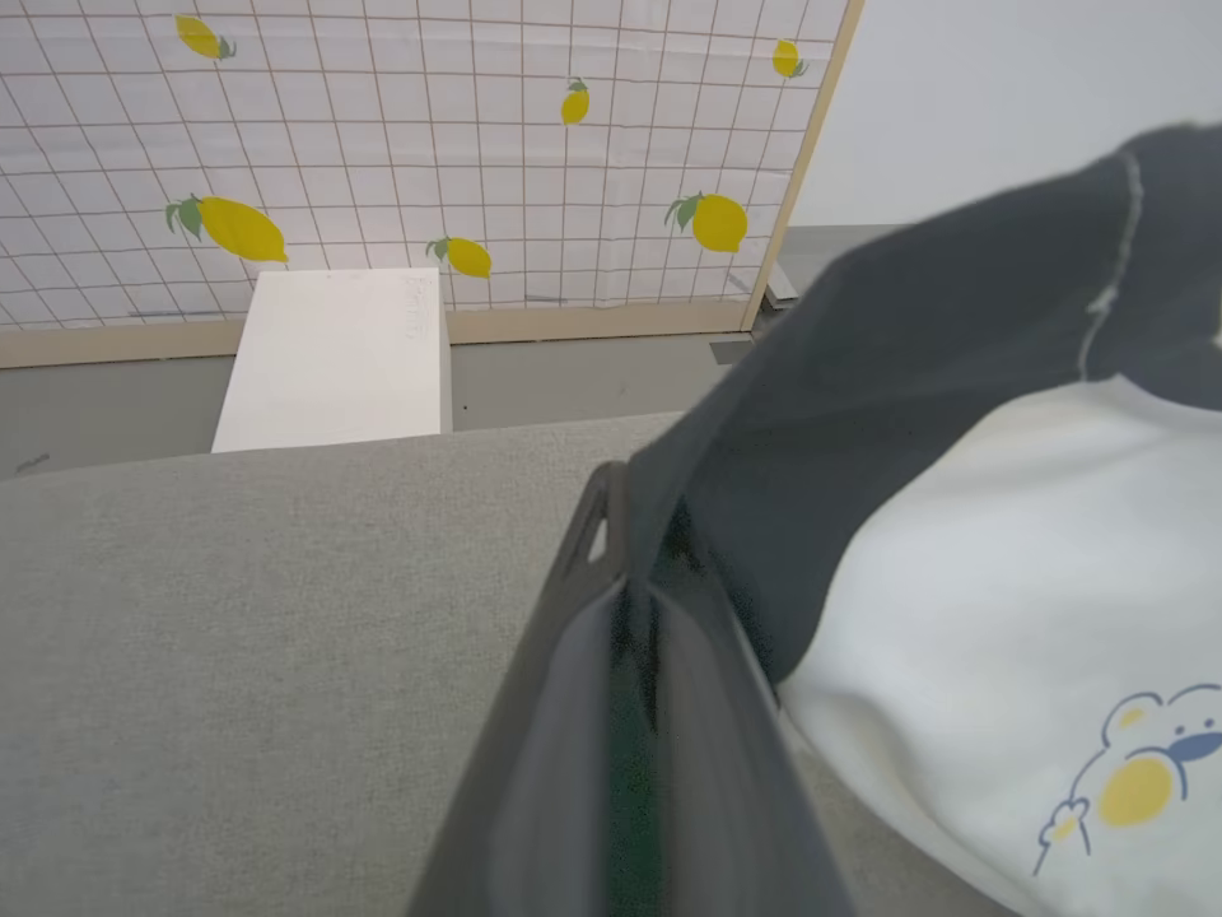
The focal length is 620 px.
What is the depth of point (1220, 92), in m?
1.005
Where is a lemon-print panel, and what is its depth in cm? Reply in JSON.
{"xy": [306, 126], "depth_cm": 62.0}
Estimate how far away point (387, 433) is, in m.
0.621
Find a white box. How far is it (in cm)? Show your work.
Pixel: (336, 357)
Opposite edges: (234, 361), (450, 355)
Span in the image = √((450 − 234)² + (361 − 355)²) = 216 px
Actual span ≈ 22.8 cm
Distance = focal length × actual span ÷ span in the image = 620 × 22.8 ÷ 216 = 65.4 cm
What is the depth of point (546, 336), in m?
0.907
